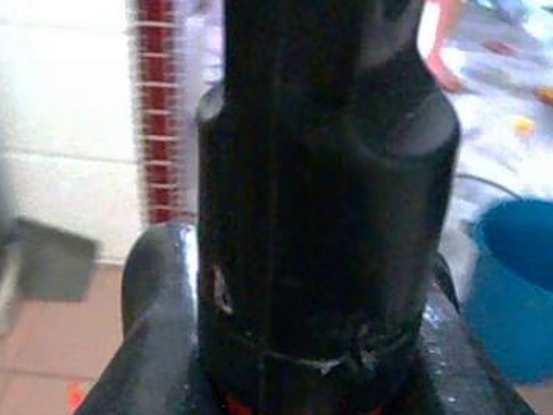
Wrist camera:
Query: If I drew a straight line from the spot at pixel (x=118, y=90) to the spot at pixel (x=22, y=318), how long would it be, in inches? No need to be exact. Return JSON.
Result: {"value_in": 18}
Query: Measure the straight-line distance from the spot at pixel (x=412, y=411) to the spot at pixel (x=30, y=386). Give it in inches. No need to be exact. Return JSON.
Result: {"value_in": 42}
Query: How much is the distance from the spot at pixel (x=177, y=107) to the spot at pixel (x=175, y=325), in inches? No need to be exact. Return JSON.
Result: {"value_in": 39}
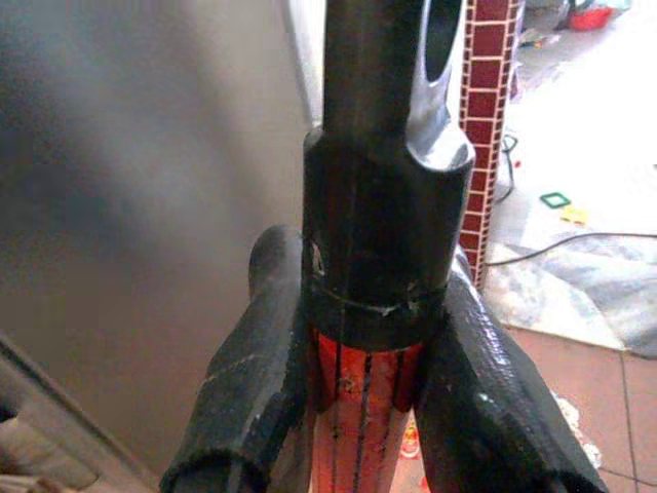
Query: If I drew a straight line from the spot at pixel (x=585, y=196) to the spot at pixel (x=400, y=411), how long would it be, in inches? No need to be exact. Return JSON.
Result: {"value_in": 58}
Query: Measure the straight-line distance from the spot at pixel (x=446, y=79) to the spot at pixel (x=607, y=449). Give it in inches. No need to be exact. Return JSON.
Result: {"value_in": 37}
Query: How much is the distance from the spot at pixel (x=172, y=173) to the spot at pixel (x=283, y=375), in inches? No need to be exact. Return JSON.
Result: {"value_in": 19}
